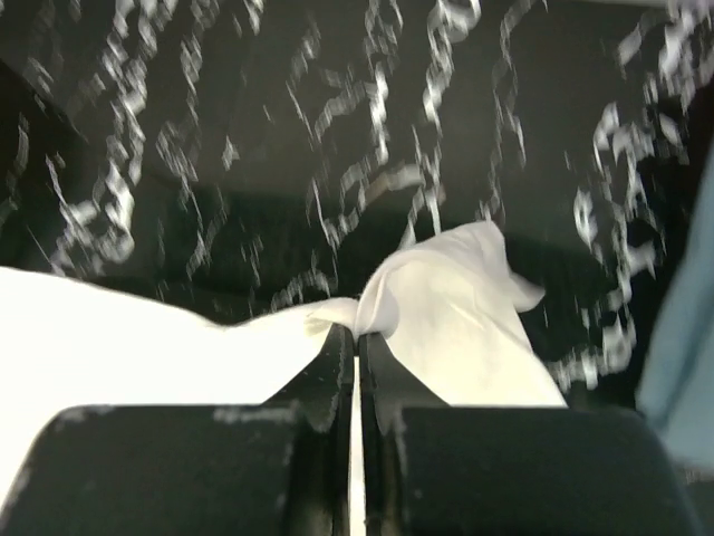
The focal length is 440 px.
Input: What is the depth value of the spot at x=561, y=225?
Output: about 25.6 cm
Input: please estimate depth for the spot at x=191, y=496
Output: about 3.0 cm
Input: Measure the straight-line distance from the spot at x=191, y=496 to the spot at x=256, y=288.
Output: about 25.6 cm
Input: what is distance of the spot at x=657, y=32 to the camera
Output: about 25.5 cm
